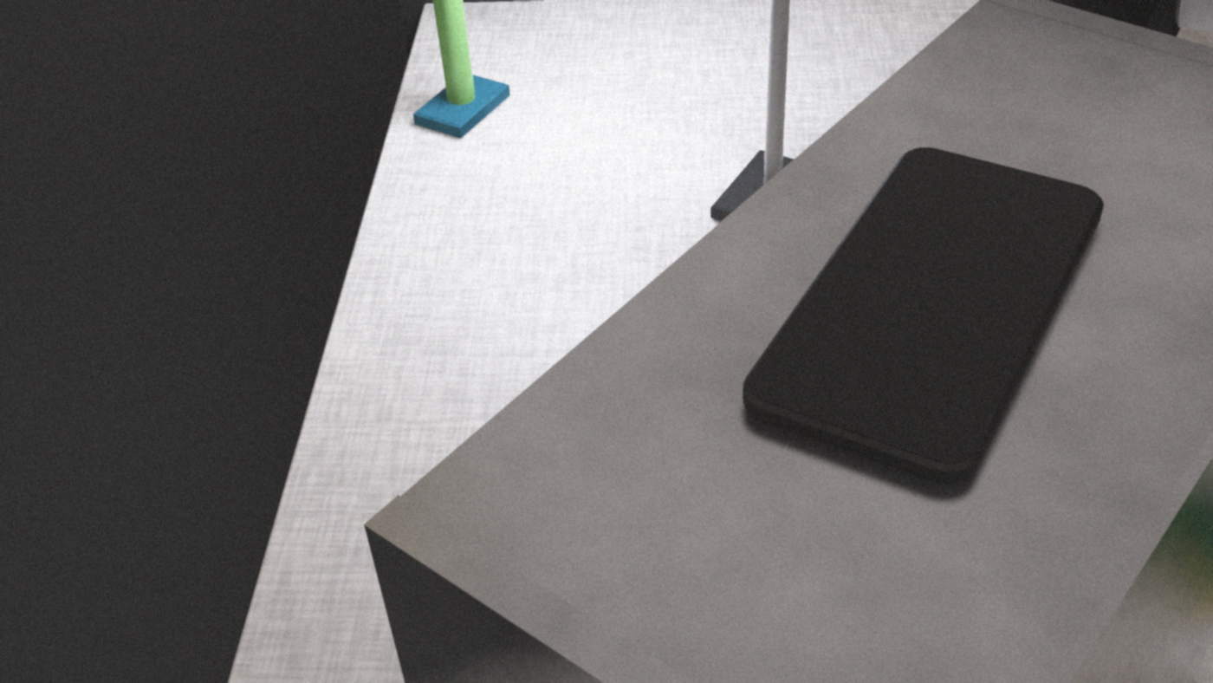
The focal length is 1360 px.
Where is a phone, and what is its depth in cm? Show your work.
Position in the image: (927, 314)
Edges: (830, 257), (1032, 357)
Apparent size = sqrt((1032 - 830)**2 + (357 - 257)**2) = 225 px
Physical size ~ 7.6 cm
Distance from the camera = focal length * physical size / apparent size = 1360 * 7.6 / 225 = 45.9 cm
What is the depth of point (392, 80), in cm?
257.5
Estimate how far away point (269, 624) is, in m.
0.84
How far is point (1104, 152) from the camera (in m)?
0.52
